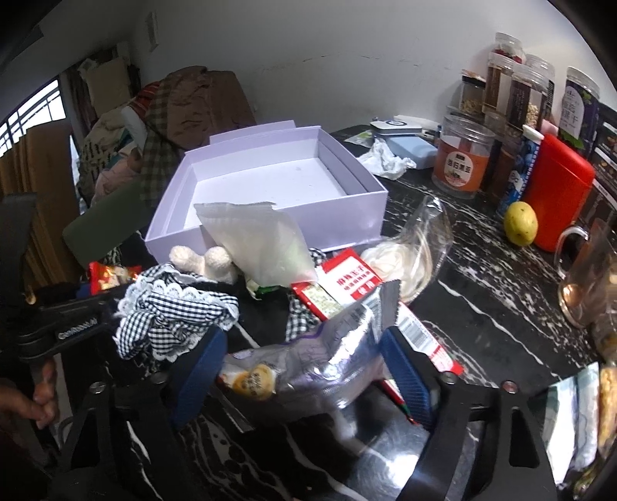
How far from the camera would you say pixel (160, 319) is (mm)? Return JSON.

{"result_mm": 141}

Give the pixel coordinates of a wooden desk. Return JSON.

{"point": null}

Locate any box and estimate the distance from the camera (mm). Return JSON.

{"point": [347, 219], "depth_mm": 207}

